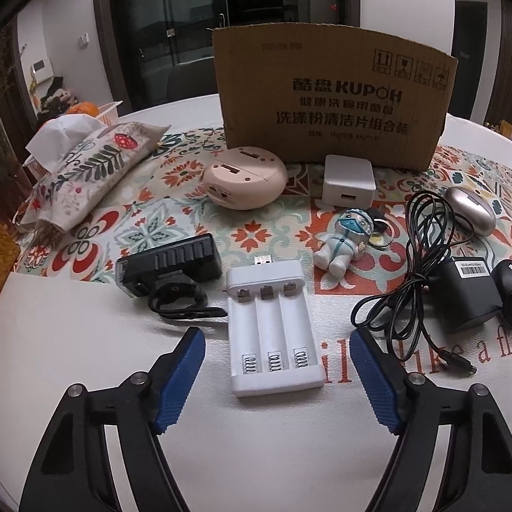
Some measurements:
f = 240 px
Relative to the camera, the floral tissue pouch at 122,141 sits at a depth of 229 mm.
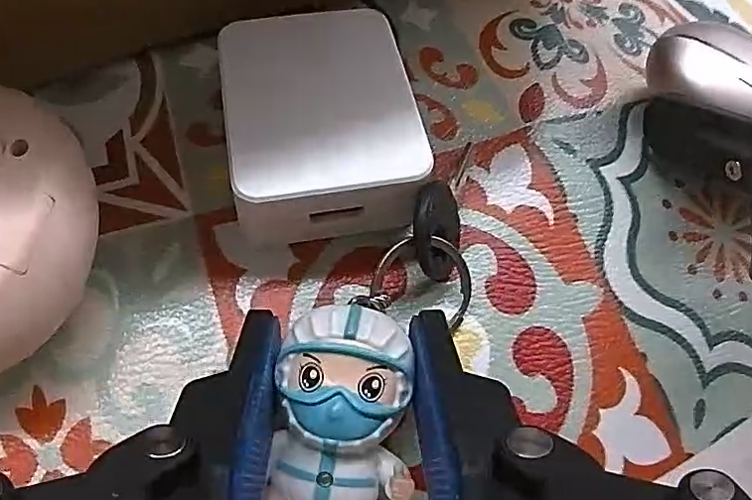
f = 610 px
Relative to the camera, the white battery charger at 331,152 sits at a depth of 129 mm.
